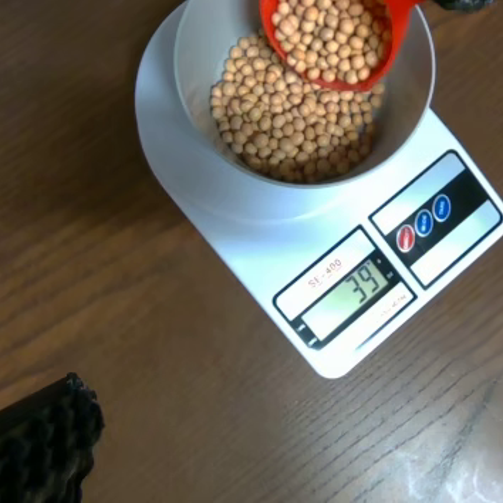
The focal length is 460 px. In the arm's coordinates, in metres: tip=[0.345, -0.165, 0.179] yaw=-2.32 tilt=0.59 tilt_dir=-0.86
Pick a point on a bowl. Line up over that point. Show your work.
Bowl: at (191, 63)
Where the gripper would land: (284, 345)
Offset right in the picture ≈ -0.048 m
Offset up in the picture ≈ 0.137 m
Picture right, in the arm's axes = (cos(yaw), sin(yaw)) = (cos(-2.32), sin(-2.32)) = (-0.681, -0.732)
Picture up, in the arm's axes = (-sin(yaw), cos(yaw)) = (0.732, -0.681)
Move = offset right × picture right + offset up × picture up = -0.048 × (-0.681, -0.732) + 0.137 × (0.732, -0.681) = (0.133, -0.058) m
New position = tip + move = (0.345, -0.165) + (0.133, -0.058) = (0.478, -0.223) m
Distance to move = √(0.133² + (-0.058)²) = 0.145 m
Lined up to begin with (within 0.02 m)? 0.145 ≥ 0.02, so no
